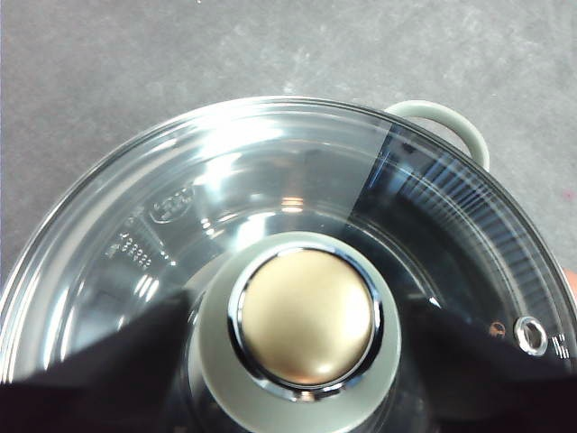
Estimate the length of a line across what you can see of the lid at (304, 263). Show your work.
Physical size: about 23.2 cm
Opposite edges: (17, 263), (555, 263)
Size in the image = 555 - 17 = 538 px
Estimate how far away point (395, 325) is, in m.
0.136
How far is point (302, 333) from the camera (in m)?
0.116
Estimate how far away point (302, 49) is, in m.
0.404
